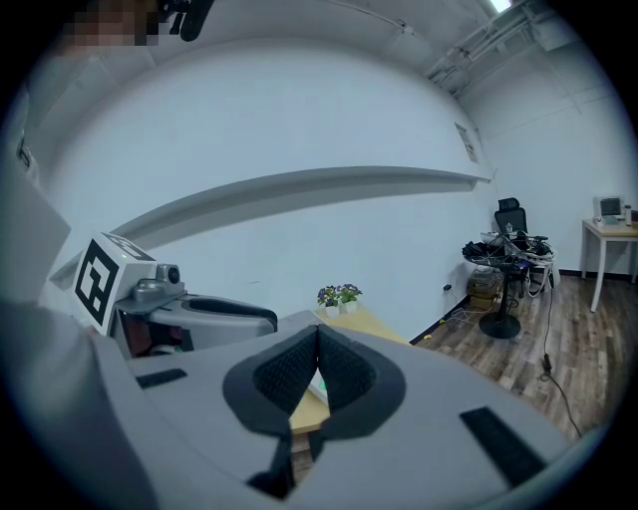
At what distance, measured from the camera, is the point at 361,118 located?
0.750 m

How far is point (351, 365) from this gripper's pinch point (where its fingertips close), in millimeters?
45

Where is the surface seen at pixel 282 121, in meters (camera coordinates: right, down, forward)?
(-0.192, -0.683, 0.632)

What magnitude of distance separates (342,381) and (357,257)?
0.873 m

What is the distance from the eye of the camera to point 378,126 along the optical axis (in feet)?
2.569

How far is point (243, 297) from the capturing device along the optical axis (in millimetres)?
757

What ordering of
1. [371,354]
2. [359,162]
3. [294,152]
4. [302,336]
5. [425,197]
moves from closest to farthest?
1. [371,354]
2. [302,336]
3. [294,152]
4. [359,162]
5. [425,197]

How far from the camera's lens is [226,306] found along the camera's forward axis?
163mm

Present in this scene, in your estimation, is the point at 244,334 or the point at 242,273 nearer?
the point at 244,334

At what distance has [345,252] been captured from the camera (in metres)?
0.896

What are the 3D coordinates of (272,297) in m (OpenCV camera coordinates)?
(-0.259, 0.256, 0.798)

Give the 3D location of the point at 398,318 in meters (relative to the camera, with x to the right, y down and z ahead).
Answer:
(0.607, 0.517, 1.029)

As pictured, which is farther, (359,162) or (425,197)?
(425,197)

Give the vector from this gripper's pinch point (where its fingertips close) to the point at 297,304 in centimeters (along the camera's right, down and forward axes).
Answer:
(-11.8, 25.2, 72.8)

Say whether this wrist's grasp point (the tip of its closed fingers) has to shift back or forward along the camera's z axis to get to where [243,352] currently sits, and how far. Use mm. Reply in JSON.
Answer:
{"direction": "back", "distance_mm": 44}

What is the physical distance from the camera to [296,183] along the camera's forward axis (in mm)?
810

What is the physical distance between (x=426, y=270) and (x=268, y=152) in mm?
1367

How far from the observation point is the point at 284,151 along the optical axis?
0.642m

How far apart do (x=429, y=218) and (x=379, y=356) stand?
139.3cm

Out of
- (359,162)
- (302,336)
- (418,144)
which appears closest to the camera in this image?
(302,336)

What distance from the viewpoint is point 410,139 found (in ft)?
2.806

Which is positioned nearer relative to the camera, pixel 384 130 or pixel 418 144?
pixel 384 130

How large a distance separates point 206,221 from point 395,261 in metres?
1.201

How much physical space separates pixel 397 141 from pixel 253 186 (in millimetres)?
961

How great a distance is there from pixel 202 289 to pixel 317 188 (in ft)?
2.841

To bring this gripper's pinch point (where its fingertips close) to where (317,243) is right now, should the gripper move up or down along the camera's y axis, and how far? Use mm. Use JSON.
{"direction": "up", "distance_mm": 97}

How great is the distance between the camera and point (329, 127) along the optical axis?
697 millimetres
